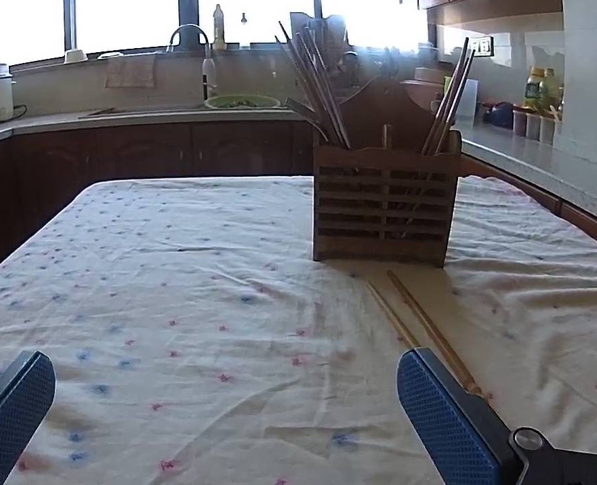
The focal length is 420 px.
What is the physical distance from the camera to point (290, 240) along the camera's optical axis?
469 millimetres

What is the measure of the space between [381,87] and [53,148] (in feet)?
4.395

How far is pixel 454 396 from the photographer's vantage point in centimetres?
8.9

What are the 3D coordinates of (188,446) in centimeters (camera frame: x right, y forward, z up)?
(-5.4, 19.6, -10.8)

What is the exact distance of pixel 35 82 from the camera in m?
1.696

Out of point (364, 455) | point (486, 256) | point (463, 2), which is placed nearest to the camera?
point (364, 455)

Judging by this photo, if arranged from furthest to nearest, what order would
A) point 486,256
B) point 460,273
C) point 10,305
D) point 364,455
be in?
point 486,256, point 460,273, point 10,305, point 364,455

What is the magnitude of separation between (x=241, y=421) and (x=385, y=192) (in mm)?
259

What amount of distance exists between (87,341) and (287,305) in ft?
0.525

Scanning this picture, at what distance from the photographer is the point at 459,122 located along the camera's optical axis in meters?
1.328

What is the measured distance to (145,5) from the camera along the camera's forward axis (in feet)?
5.932

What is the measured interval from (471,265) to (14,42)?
95.70 inches

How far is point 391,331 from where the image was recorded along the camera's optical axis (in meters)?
0.311

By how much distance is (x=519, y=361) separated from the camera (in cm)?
27.3

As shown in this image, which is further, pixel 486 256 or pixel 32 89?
pixel 32 89

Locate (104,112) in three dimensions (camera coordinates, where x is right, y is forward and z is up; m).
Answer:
(-0.835, 1.625, 0.576)

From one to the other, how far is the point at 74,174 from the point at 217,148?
54.5 cm

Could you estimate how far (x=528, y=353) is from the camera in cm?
28.1

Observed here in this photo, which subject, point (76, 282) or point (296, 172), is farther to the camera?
point (296, 172)

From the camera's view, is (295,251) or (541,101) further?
(541,101)

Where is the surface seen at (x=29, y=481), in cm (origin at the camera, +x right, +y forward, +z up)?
(-12.8, 15.2, -12.3)

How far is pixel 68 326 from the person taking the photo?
283 mm

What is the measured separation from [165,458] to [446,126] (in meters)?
0.385
